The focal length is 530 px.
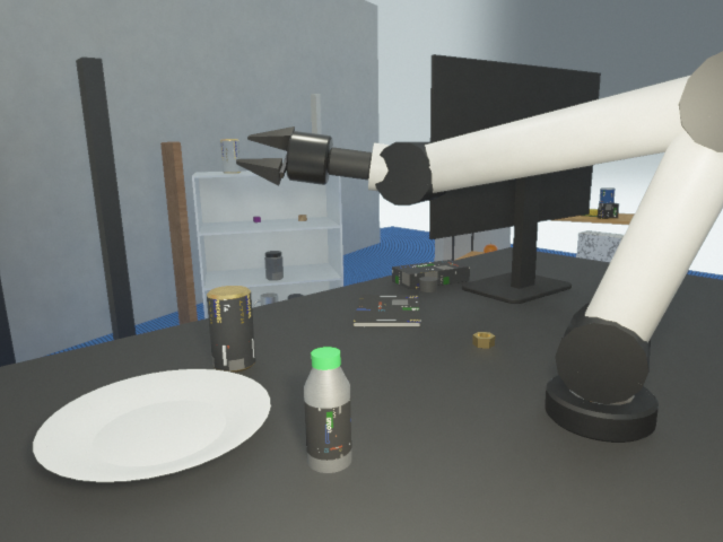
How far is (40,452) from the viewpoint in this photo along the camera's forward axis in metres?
0.56

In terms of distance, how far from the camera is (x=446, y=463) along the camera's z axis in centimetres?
57.0

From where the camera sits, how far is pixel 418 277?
4.101 feet

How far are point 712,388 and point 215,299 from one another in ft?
2.32

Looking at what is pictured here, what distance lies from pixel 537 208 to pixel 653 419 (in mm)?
658

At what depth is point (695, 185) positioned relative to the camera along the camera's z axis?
52.9 centimetres

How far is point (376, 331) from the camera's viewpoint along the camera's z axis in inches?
38.39

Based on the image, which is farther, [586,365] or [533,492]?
[586,365]

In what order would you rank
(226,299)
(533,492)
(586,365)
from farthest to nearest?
(226,299), (586,365), (533,492)

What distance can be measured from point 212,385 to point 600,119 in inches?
23.26

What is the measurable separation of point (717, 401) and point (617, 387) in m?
0.21

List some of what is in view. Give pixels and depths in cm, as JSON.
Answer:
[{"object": "can", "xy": [231, 328], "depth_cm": 78.9}, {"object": "plate", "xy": [151, 425], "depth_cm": 65.3}, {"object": "box", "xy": [435, 270], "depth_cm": 127.1}, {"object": "book", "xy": [388, 311], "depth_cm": 106.2}]

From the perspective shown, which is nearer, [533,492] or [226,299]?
[533,492]

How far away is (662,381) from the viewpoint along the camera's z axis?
0.75 meters

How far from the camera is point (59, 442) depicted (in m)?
0.60

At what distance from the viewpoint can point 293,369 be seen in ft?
2.67

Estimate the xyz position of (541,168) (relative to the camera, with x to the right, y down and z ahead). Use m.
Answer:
(0.225, -0.128, 0.664)

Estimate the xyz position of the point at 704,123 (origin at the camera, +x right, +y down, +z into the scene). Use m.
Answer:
(0.324, -0.139, 0.502)
